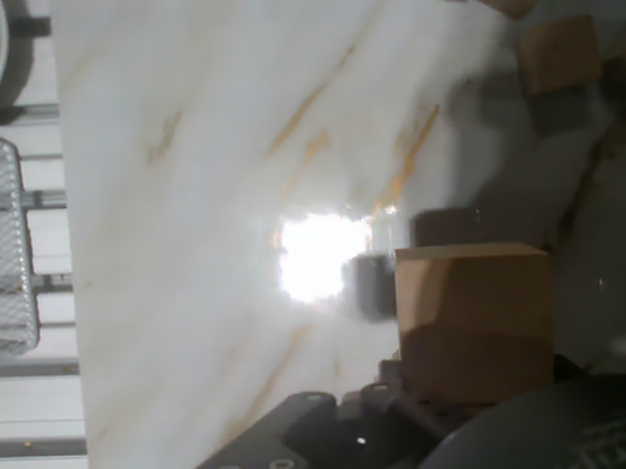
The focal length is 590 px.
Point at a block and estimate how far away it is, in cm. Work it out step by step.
Pixel: (560, 60)
Edge pixels: (519, 64), (598, 46)
Span in pixels = √((598 - 519)² + (64 - 46)²) = 81 px
Actual span ≈ 3.6 cm
Distance from the camera = focal length × actual span / span in pixels = 590 × 3.6 / 81 = 26.2 cm
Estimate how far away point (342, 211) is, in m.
0.308
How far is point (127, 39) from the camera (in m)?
0.303
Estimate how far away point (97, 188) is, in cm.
31.0
